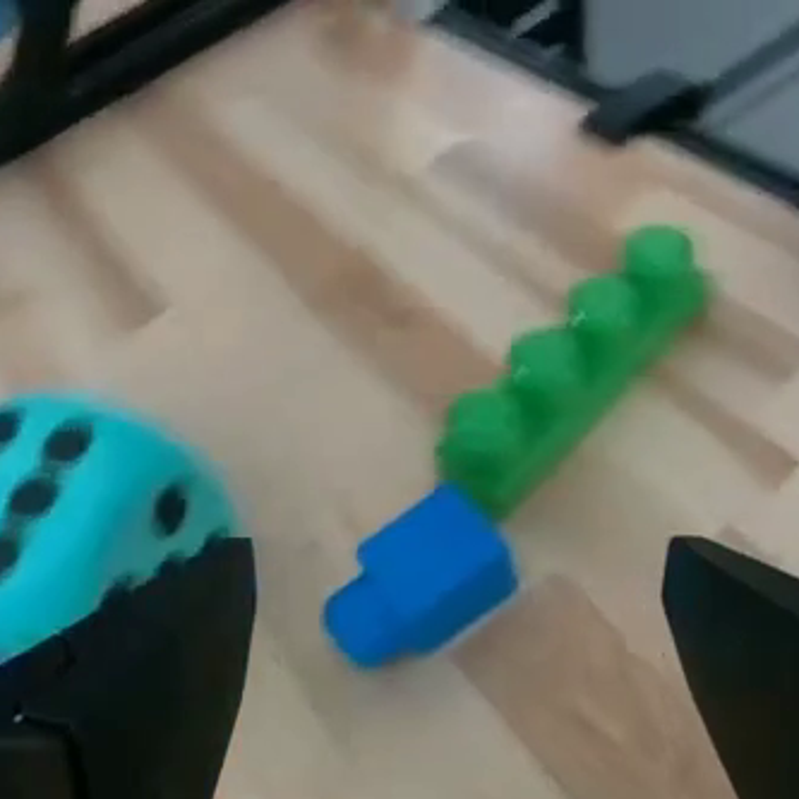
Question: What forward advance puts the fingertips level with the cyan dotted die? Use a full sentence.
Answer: Moving straight along its axis, the tool tip reaches the level of the cyan dotted die after 10.0 centimeters.

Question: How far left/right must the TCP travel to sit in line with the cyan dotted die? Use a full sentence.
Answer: Measured sideways from the fingers, the position of the cyan dotted die is 10.6 centimeters left.

